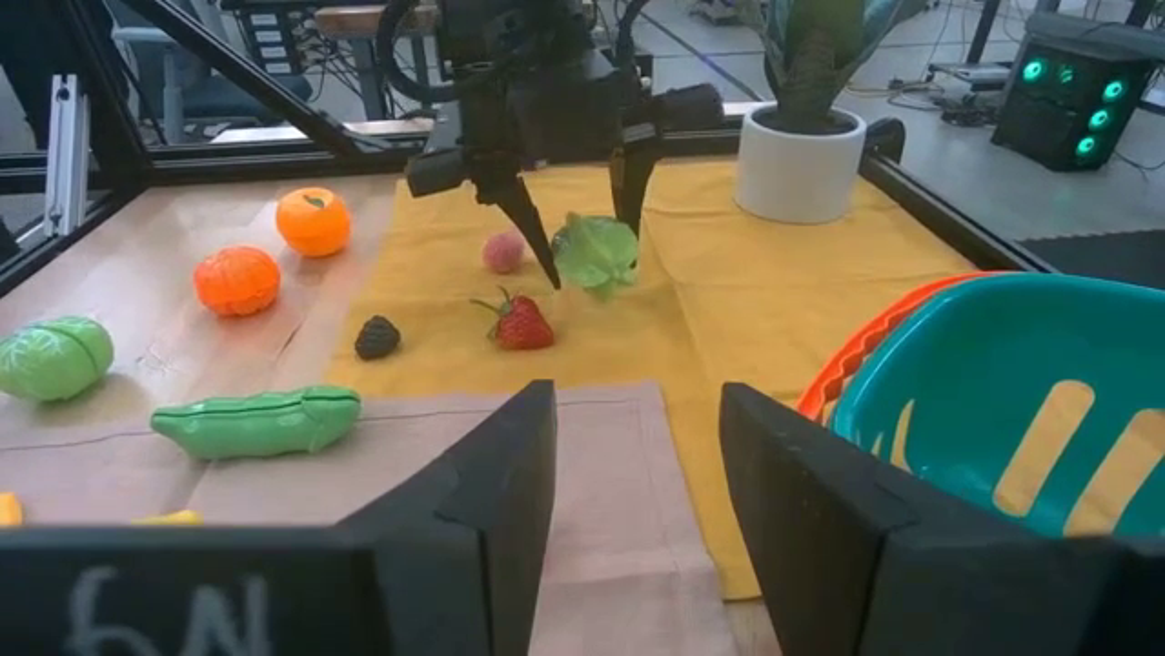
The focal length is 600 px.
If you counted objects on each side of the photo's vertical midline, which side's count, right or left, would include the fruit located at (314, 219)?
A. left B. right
A
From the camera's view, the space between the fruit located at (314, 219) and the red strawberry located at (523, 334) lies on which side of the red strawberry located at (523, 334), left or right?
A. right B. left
B
